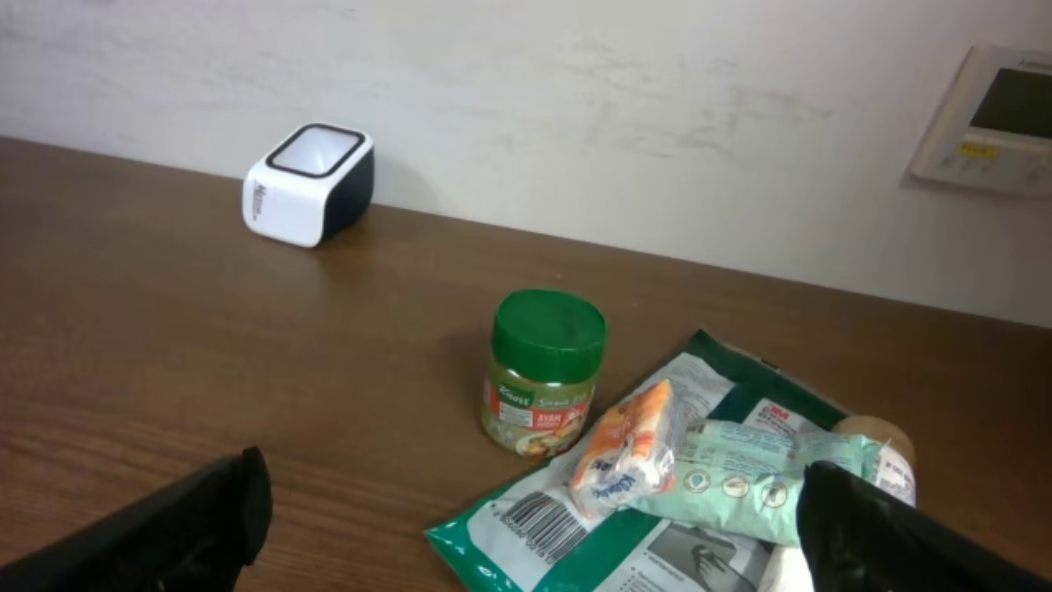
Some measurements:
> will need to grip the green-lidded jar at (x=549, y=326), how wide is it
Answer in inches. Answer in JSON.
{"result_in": 2.4}
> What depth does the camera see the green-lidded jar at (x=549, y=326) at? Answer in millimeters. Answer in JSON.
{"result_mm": 298}
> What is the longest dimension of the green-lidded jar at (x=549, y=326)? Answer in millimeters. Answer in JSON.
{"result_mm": 98}
